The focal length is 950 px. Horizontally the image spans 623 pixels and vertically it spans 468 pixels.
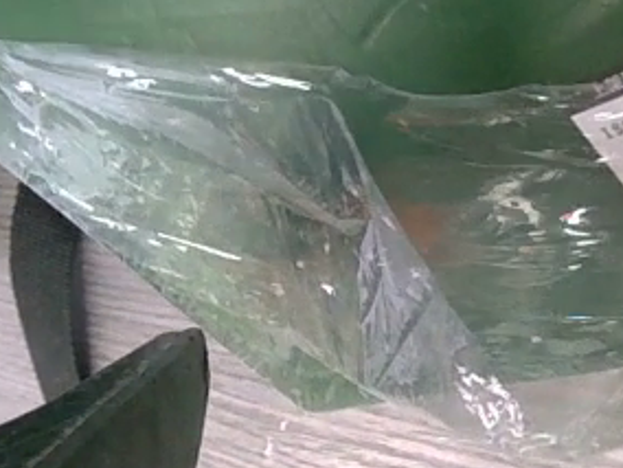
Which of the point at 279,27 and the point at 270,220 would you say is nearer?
the point at 279,27

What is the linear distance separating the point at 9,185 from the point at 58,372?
0.188 ft

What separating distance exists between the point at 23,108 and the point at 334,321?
0.173ft

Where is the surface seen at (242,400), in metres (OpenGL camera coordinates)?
(-0.016, -0.041, -0.236)

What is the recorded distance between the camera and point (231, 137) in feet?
0.40

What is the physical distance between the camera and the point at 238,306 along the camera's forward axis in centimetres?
14.6

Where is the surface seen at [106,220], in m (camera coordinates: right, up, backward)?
(-0.030, 0.002, -0.146)

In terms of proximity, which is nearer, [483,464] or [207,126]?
[207,126]

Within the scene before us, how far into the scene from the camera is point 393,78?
103mm

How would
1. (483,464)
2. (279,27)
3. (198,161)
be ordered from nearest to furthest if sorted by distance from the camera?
(279,27) < (198,161) < (483,464)

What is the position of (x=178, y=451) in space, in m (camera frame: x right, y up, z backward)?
(-0.019, -0.032, -0.142)

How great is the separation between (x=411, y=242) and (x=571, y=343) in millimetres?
26

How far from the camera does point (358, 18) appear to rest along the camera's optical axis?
10.0 centimetres

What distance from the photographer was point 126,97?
4.98 inches

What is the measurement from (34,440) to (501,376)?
0.212 ft

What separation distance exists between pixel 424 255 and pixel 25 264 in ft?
0.63

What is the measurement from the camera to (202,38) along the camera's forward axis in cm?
11.3

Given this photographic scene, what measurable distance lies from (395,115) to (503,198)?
0.02 m

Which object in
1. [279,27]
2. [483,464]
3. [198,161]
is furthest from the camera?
[483,464]

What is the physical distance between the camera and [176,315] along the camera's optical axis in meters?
0.25

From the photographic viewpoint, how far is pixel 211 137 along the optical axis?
12.3 centimetres

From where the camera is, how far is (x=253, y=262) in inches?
5.39

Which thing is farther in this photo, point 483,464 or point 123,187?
point 483,464
